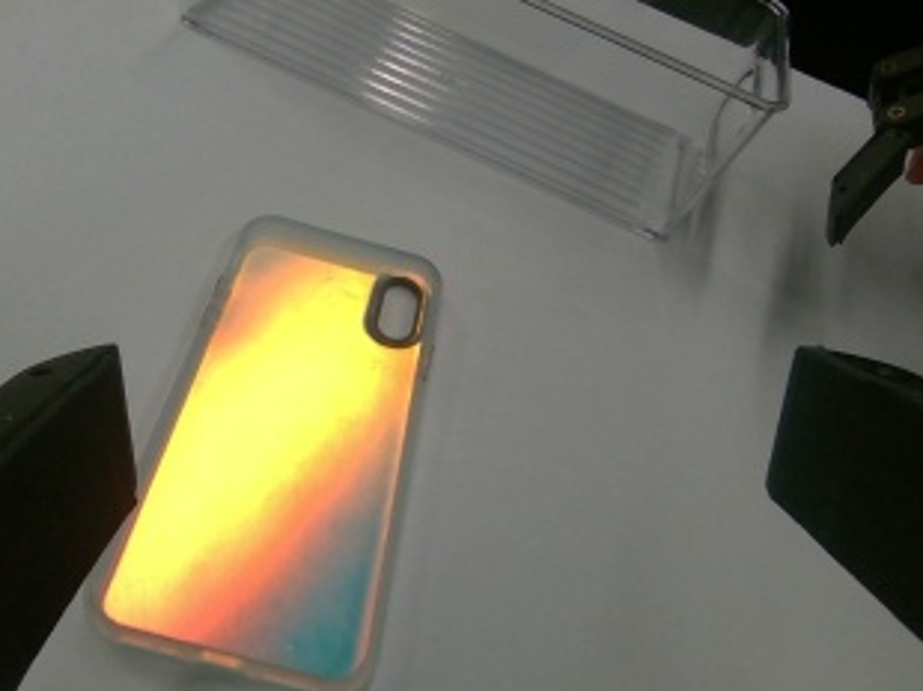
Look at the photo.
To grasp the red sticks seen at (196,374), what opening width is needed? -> I don't see any red sticks in this image.
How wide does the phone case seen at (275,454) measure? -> about 7.5 centimeters
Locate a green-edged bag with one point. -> There isn't a green-edged bag in this view.
